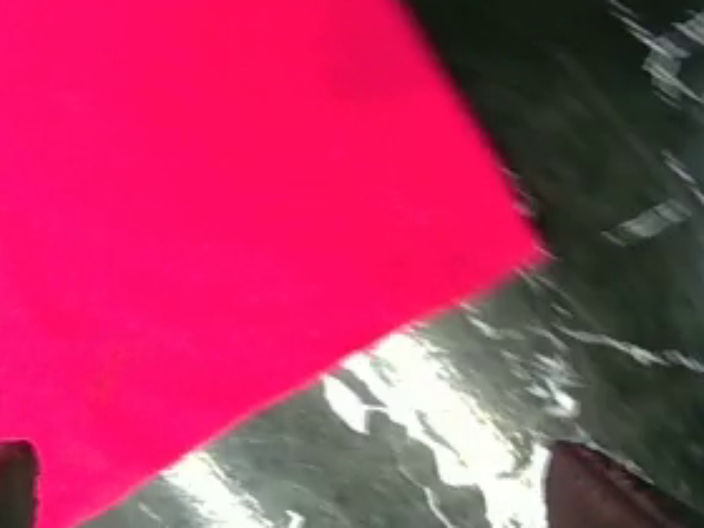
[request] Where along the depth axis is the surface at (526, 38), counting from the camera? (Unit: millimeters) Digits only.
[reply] 197
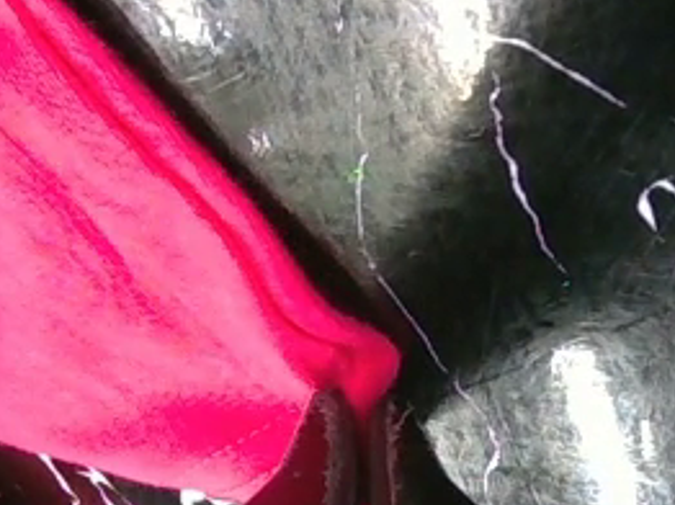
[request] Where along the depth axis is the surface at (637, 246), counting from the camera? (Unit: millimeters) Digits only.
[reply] 114
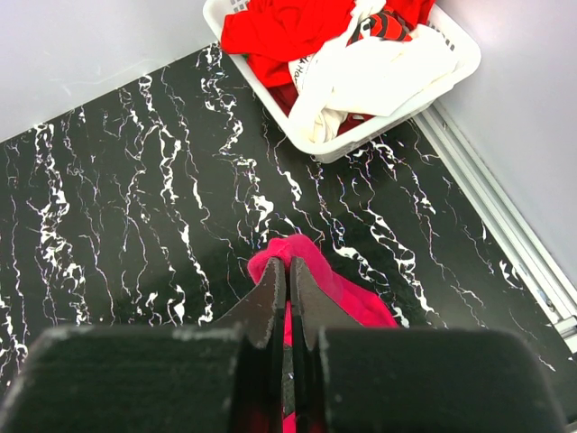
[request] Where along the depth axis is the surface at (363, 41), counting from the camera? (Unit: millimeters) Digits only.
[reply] 409
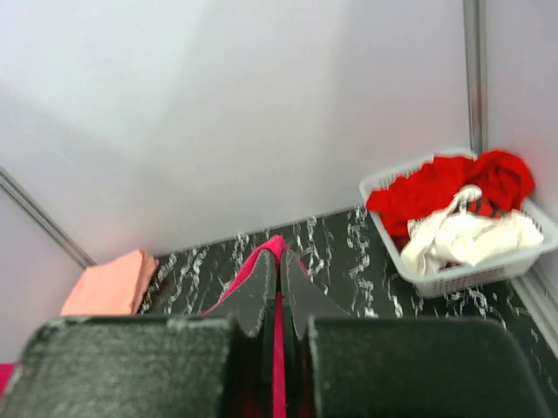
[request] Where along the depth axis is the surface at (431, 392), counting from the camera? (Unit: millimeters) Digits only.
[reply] 30
